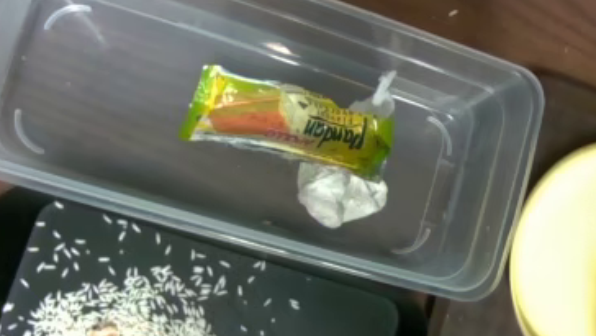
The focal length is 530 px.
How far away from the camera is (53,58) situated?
38.0cm

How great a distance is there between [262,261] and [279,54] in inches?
5.66

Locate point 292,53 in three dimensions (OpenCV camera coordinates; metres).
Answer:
(-0.002, -0.079, 0.383)

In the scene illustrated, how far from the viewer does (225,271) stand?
36.7 cm

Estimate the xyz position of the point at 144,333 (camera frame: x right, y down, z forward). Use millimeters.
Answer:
(-99, 109, 360)

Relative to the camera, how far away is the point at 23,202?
366 millimetres

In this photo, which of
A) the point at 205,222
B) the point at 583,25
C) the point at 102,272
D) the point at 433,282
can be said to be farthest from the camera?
the point at 583,25

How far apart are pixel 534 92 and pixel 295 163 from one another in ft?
0.546

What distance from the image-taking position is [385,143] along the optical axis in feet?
1.071

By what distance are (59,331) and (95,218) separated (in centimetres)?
7.6

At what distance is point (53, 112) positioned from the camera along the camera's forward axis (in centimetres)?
37.6

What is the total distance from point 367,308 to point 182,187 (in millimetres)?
152

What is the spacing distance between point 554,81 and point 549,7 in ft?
0.195

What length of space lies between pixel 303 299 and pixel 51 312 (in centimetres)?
16.1

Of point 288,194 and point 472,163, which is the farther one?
point 288,194

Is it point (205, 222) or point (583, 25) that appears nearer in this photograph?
point (205, 222)

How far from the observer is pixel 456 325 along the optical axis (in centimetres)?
36.5

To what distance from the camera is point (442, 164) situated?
377 mm

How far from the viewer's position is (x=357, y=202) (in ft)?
1.153

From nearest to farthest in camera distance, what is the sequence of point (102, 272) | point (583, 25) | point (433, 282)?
point (433, 282) → point (102, 272) → point (583, 25)

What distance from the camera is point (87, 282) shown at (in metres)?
0.363

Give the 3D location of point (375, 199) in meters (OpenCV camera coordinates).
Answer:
(0.052, 0.021, 0.352)

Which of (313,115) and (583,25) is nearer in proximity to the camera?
(313,115)
